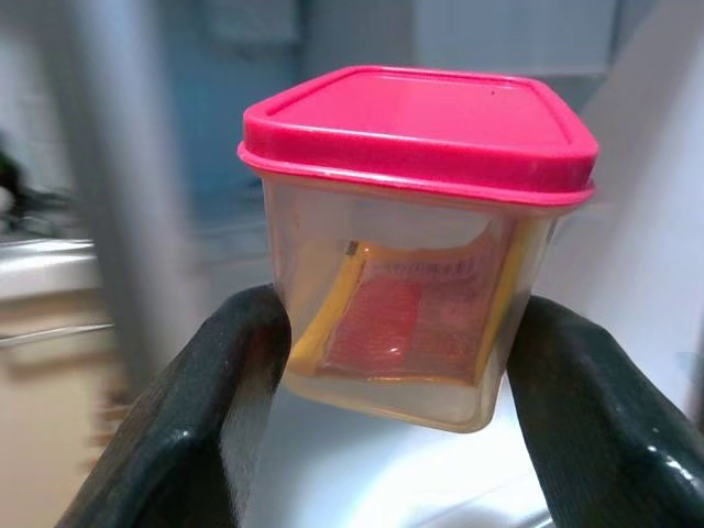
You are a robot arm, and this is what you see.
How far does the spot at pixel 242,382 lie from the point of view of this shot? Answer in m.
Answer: about 0.067 m
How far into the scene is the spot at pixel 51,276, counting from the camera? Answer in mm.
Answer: about 521 mm
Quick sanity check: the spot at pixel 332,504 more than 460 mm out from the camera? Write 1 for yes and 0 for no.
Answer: 0
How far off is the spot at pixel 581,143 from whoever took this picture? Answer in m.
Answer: about 0.070 m
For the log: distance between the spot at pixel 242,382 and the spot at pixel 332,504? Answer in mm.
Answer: about 300 mm
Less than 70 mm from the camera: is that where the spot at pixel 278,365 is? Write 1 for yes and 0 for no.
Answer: 0
